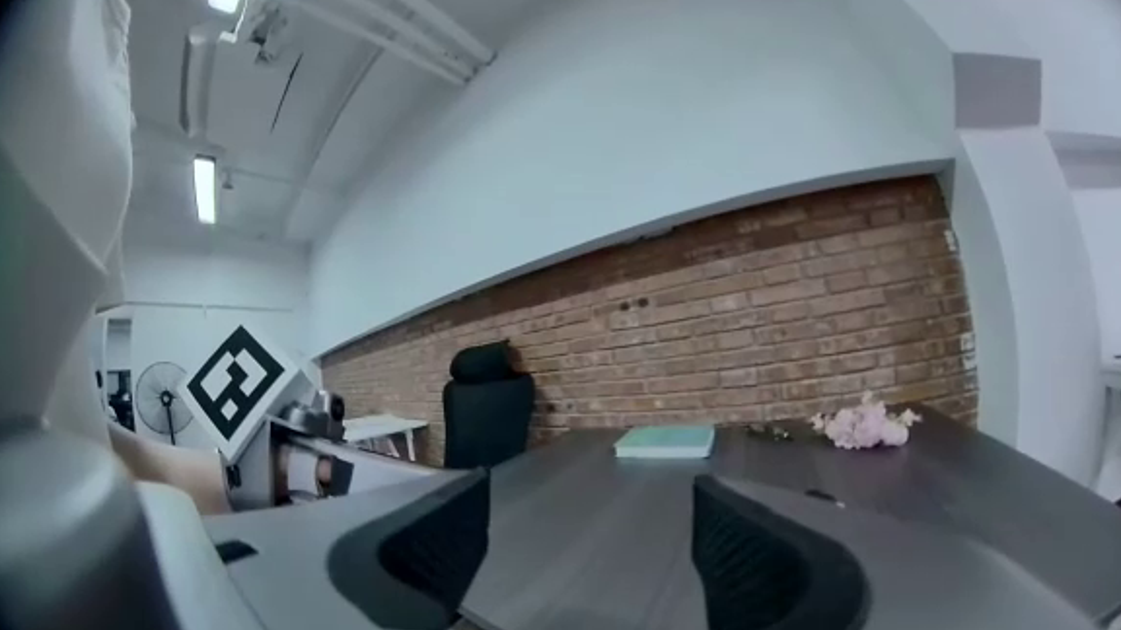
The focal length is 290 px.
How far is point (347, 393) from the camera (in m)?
2.448
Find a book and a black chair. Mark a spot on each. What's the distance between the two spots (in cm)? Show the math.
Book: at (664, 440), depth ≈ 74.9 cm
Black chair: at (489, 395), depth ≈ 117.3 cm
Gap across the image ≈ 62.1 cm
Depth gap = 117.3 - 74.9 = 42.4 cm
Straight-line distance = √(gap across the image² + depth gap²) = √(62.1² + 42.4²) = 75.2 cm
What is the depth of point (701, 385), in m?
0.905
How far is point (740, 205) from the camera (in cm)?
78.1
